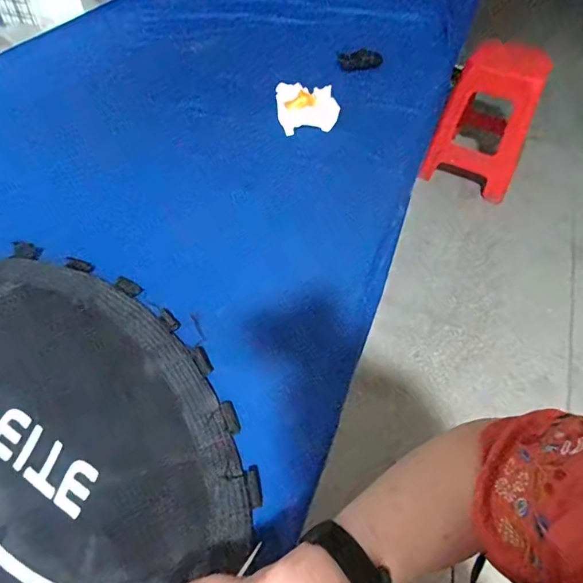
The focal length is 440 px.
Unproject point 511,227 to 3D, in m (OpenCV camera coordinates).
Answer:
(0.855, -0.249, 1.706)

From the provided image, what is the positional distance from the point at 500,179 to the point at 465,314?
741mm

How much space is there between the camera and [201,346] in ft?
1.711

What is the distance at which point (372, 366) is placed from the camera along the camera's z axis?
145.6 centimetres

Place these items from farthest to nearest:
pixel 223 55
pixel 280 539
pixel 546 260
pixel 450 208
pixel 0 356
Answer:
pixel 450 208 > pixel 546 260 > pixel 223 55 > pixel 0 356 > pixel 280 539

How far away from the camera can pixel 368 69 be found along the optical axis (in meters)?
1.048

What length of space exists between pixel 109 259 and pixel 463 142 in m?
1.681

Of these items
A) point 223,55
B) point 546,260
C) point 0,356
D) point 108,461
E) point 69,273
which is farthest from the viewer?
point 546,260

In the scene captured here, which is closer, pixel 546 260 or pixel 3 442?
pixel 3 442

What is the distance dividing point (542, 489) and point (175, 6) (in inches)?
55.31

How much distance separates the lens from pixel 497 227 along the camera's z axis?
1.717 metres

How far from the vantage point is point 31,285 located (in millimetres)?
579

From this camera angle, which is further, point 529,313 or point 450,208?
point 450,208

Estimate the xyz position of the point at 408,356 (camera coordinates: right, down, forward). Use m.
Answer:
(0.380, 0.210, 1.426)

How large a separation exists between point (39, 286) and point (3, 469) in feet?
0.778

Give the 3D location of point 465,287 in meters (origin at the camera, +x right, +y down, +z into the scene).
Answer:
(0.640, -0.016, 1.614)

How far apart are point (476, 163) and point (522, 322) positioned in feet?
2.491

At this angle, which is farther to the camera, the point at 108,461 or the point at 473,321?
the point at 473,321

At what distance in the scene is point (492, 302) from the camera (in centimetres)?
148.4

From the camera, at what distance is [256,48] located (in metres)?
1.104

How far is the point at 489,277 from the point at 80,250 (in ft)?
4.704

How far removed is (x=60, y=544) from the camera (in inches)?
15.64

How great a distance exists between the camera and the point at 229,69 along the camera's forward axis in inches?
41.44
